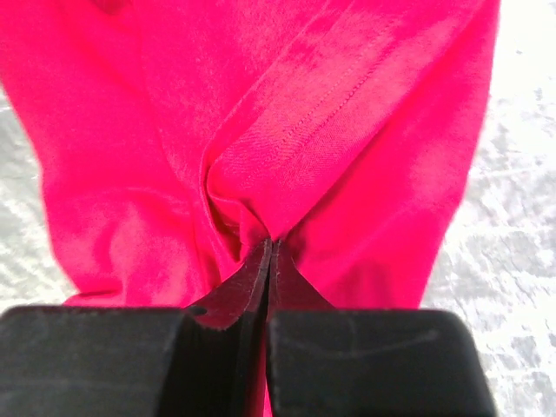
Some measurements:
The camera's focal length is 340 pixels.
The side offset from the fingertips to the cloth seen at (200, 129) works out to 0.032 m left.
For the fingertips to be even with the cloth seen at (200, 129), the arm must advance 0.041 m.
